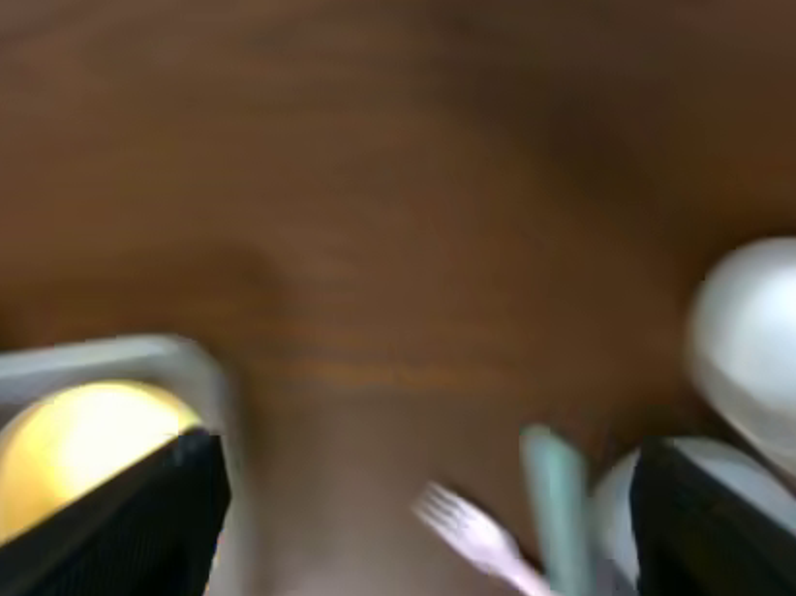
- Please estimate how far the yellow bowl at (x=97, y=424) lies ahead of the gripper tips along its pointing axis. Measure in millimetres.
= 213
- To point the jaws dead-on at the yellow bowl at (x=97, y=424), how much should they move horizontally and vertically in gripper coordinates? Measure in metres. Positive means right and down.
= -0.187, 0.167
